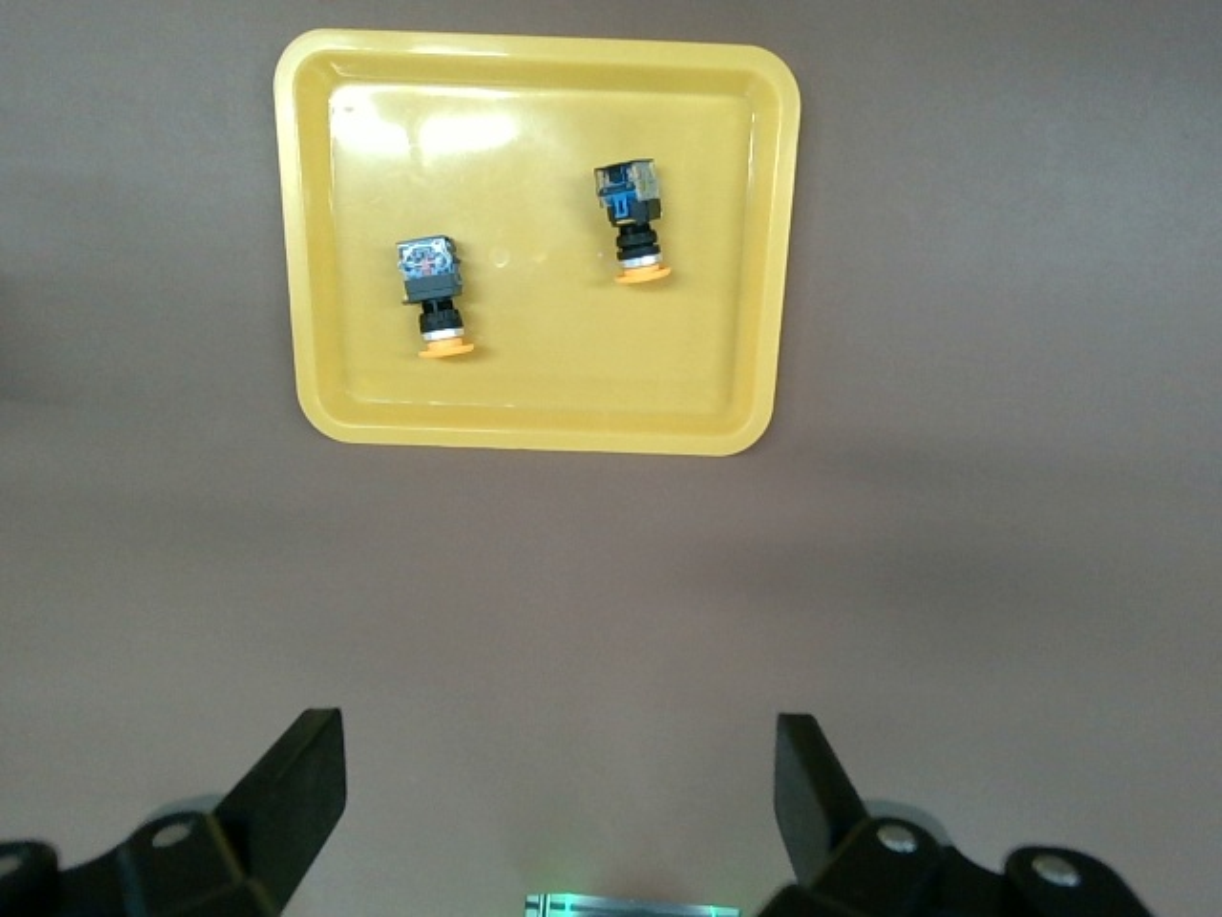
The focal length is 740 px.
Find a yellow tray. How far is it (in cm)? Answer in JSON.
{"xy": [468, 138], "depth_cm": 49.6}
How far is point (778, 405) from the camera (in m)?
0.540
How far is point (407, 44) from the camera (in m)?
0.458
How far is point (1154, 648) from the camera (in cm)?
58.7
